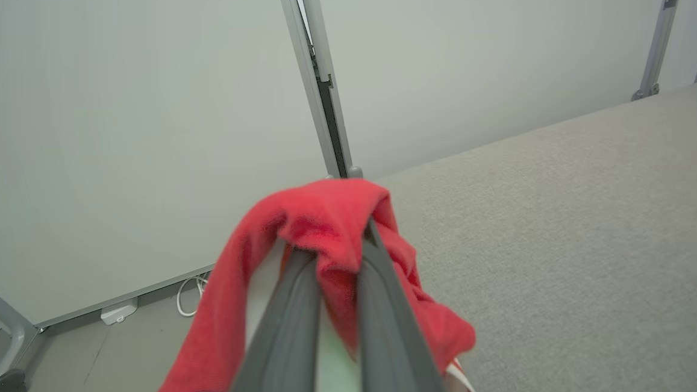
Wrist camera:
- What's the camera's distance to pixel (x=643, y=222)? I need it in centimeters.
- Around 31.9 cm.
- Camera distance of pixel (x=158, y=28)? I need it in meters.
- About 0.541 m.
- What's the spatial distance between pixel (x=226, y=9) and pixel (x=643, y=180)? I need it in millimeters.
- 744 mm or so.
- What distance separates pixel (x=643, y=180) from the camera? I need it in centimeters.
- The depth is 37.0 cm.
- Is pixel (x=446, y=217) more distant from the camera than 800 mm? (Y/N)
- N.
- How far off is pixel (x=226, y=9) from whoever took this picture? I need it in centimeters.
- Estimated at 56.0 cm.
